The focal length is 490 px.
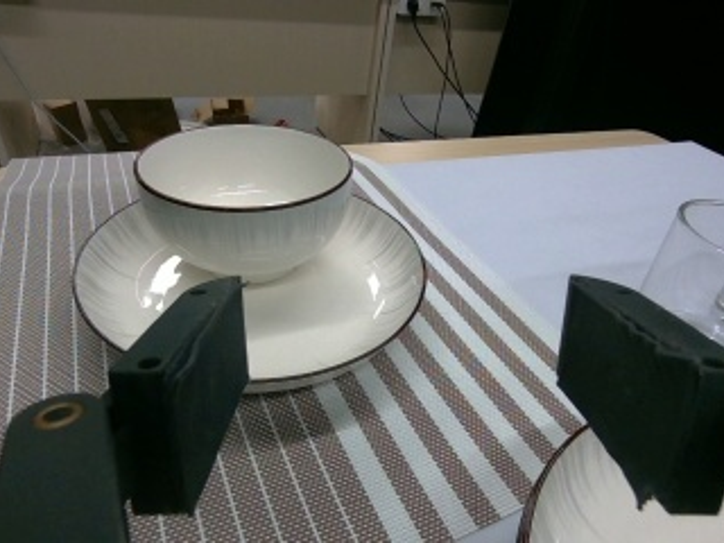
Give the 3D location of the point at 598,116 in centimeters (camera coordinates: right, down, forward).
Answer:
(72.8, -47.7, 150.1)

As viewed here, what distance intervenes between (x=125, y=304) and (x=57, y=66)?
1.46 meters

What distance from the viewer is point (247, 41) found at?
151.6 cm

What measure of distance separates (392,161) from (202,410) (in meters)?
0.46

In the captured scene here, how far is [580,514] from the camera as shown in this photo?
0.562ft

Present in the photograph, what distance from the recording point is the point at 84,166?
0.44 m

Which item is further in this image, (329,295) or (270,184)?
(270,184)

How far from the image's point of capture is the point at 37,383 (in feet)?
0.73

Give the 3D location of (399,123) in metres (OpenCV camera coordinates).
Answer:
(0.183, -0.725, 2.400)

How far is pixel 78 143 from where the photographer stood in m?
1.90

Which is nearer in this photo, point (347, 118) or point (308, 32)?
point (308, 32)

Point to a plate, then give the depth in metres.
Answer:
(338,299), 0.283 metres

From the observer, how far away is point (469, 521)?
0.19 m

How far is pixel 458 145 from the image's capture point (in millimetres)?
573

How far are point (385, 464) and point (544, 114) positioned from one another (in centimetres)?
159.7

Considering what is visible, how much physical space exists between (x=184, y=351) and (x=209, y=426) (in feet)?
0.05

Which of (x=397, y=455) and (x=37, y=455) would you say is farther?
(x=397, y=455)

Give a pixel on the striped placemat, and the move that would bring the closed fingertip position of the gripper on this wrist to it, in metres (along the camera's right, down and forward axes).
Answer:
(30,281), offset (-0.200, -0.002, 0.167)

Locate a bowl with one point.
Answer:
(240, 197)

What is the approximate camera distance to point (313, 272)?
0.30 m
